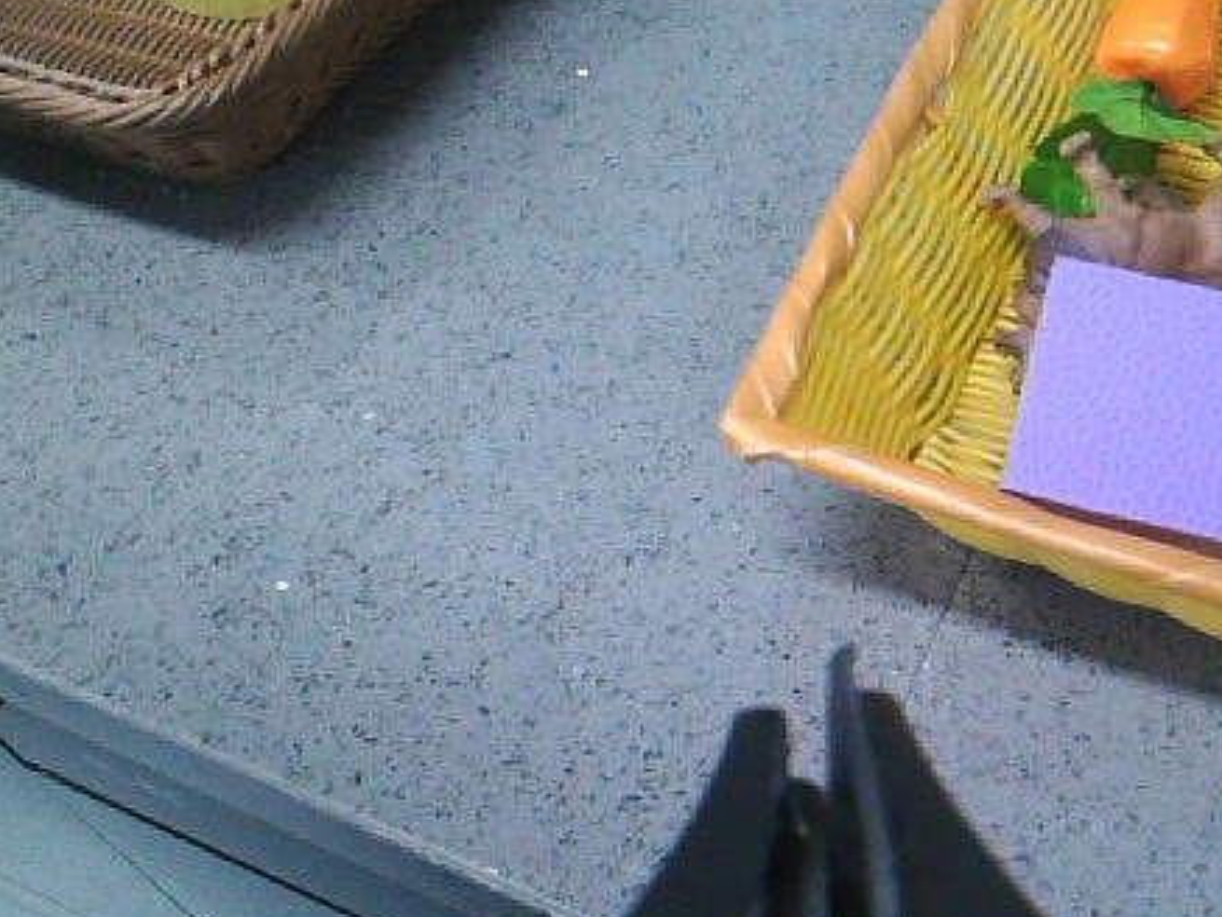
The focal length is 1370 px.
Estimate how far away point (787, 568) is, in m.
0.39
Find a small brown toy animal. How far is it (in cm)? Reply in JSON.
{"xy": [1209, 241], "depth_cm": 41.5}
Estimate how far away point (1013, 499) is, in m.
0.32
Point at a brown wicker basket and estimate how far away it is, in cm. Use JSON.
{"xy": [34, 32], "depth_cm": 54.7}
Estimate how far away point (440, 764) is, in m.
0.35
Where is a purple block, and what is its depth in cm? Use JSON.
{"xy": [1159, 381], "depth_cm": 32.5}
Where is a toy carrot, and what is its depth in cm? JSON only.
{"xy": [1159, 37], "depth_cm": 45.6}
